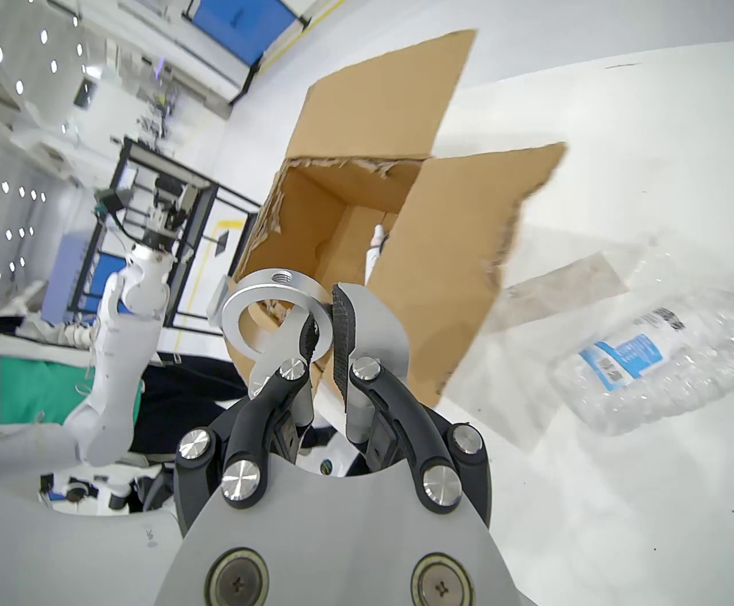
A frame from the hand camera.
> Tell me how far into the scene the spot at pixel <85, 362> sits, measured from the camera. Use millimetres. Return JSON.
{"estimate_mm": 699}
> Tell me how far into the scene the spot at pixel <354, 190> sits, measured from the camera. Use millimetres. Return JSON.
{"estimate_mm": 465}
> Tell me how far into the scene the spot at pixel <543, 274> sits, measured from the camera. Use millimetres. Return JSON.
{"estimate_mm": 301}
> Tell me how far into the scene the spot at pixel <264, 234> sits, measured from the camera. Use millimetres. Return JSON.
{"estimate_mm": 487}
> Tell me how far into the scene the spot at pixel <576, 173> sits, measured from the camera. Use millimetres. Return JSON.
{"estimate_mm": 301}
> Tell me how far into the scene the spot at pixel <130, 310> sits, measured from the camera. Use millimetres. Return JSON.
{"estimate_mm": 519}
